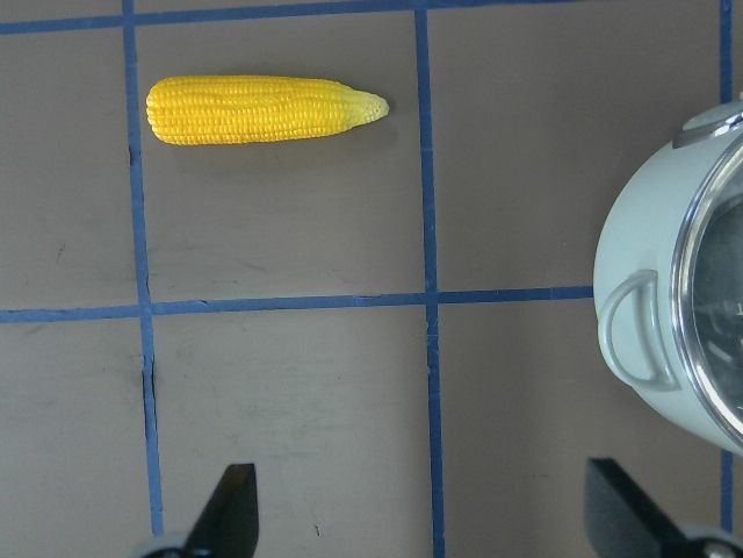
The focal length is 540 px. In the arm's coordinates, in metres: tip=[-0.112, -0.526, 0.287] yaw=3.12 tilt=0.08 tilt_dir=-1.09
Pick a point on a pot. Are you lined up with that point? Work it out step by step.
Pot: at (634, 279)
Spot straight below the gripper: (403, 337)
Offset right in the image ~ 0.140 m
Offset up in the image ~ 0.052 m
Image right, in the arm's axes = (cos(yaw), sin(yaw)) = (cos(3.12), sin(3.12)) = (-1.000, 0.022)
Image up, in the arm's axes = (-sin(yaw), cos(yaw)) = (-0.022, -1.000)
Move = offset right * image right + offset up * image up = 0.140 * (-1.000, 0.022) + 0.052 * (-0.022, -1.000) = (-0.141, -0.049) m
Target = tip + move = (-0.112, -0.526) + (-0.141, -0.049) = (-0.253, -0.575) m
Distance to move = sqrt((-0.141)**2 + (-0.049)**2) = 0.149 m
Lined up (within 0.02 m)? 0.149 >= 0.02, so no
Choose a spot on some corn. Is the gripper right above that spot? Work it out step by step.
Corn: at (261, 109)
Spot straight below the gripper: (403, 337)
Offset right in the image ~ -0.105 m
Offset up in the image ~ 0.177 m
Image right, in the arm's axes = (cos(yaw), sin(yaw)) = (cos(3.12), sin(3.12)) = (-1.000, 0.022)
Image up, in the arm's axes = (-sin(yaw), cos(yaw)) = (-0.022, -1.000)
Move = offset right * image right + offset up * image up = -0.105 * (-1.000, 0.022) + 0.177 * (-0.022, -1.000) = (0.101, -0.179) m
Target = tip + move = (-0.112, -0.526) + (0.101, -0.179) = (-0.011, -0.705) m
Distance to move = sqrt(0.101**2 + (-0.179)**2) = 0.206 m
Lined up (within 0.02 m)? 0.206 >= 0.02, so no
